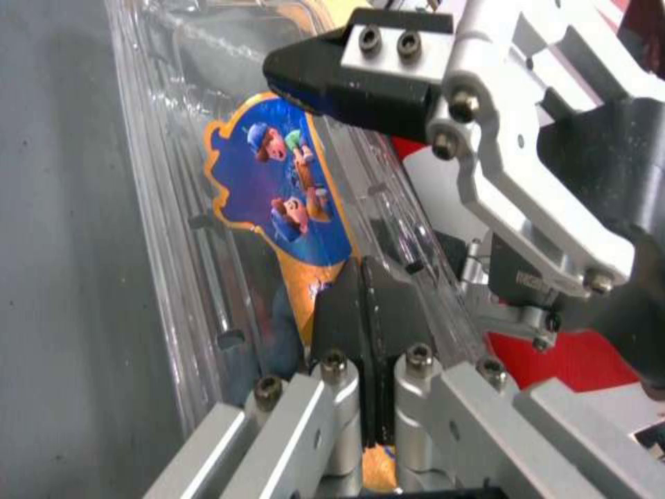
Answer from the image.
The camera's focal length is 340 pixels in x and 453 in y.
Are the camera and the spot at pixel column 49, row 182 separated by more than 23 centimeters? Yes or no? no
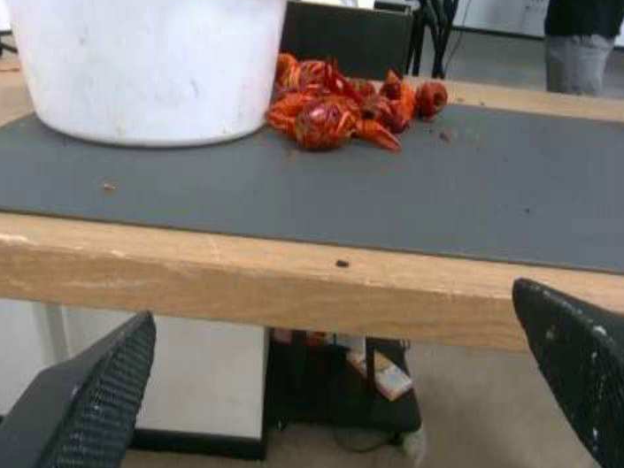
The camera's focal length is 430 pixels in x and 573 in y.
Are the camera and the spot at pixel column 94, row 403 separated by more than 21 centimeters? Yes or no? no
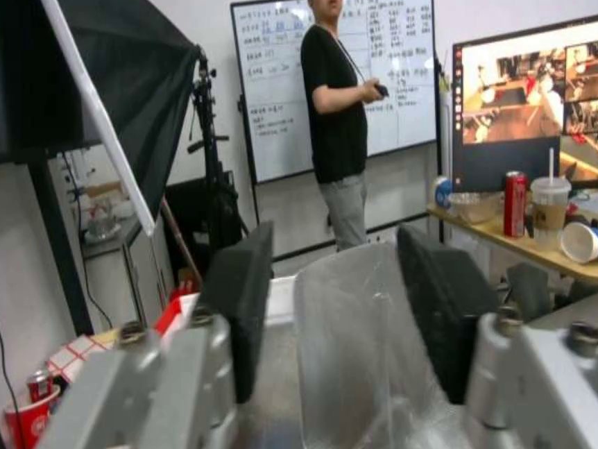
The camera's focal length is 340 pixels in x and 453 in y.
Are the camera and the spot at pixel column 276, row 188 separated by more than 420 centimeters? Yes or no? no
